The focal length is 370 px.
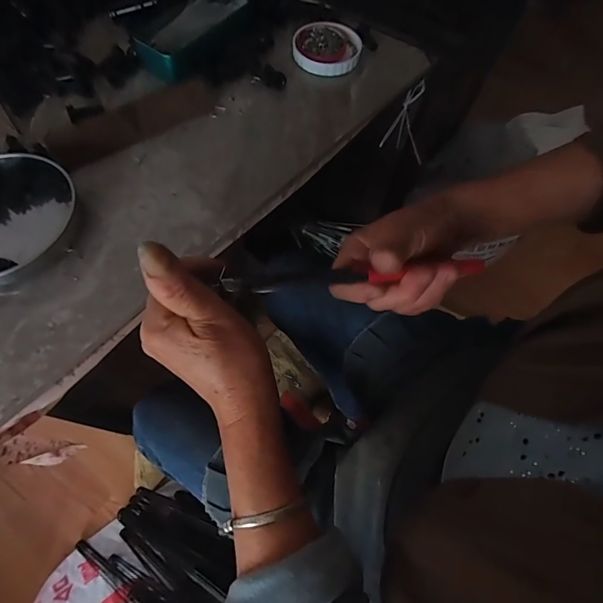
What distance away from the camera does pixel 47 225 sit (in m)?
0.369

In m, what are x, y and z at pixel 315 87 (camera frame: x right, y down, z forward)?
(0.018, -0.278, 0.479)

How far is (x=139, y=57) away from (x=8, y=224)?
266mm

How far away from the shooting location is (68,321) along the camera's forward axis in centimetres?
32.8

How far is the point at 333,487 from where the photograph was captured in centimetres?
40.6

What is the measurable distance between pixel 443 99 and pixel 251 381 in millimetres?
819

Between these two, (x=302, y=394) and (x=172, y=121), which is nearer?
(x=172, y=121)

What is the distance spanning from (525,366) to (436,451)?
0.097 metres

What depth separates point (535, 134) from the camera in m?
0.734

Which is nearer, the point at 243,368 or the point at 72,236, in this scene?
the point at 243,368

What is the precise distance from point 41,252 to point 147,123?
18.5 cm

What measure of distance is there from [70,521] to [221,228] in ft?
3.207

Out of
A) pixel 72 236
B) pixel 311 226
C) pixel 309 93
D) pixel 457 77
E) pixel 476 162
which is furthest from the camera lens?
pixel 311 226

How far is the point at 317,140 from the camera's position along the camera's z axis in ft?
1.425

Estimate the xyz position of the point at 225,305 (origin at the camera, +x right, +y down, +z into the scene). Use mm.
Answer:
(-47, 3, 230)

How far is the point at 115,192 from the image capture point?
1.268 feet

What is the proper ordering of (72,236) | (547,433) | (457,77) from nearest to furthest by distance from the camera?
(547,433), (72,236), (457,77)

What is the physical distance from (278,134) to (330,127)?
2.49 inches

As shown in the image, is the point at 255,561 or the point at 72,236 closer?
the point at 255,561

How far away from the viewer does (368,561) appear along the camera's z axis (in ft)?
1.064

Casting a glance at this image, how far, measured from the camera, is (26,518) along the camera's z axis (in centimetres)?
91.6

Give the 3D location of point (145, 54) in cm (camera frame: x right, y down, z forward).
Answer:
(-19.6, -31.0, 46.4)

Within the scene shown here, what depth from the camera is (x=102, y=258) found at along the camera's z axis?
1.167ft
